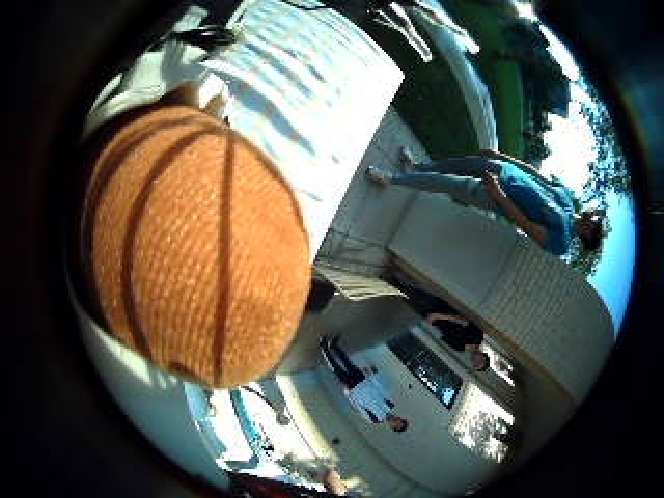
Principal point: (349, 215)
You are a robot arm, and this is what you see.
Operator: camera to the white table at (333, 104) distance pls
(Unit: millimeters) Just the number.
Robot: 256
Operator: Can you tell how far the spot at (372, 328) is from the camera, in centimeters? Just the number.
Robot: 270.0
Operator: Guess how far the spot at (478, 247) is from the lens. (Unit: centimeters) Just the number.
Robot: 109.4
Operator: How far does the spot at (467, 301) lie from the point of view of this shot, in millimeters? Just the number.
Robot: 1029
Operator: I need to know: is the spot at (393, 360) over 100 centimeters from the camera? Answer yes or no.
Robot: yes
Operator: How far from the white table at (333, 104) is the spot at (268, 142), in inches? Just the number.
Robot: 5.8
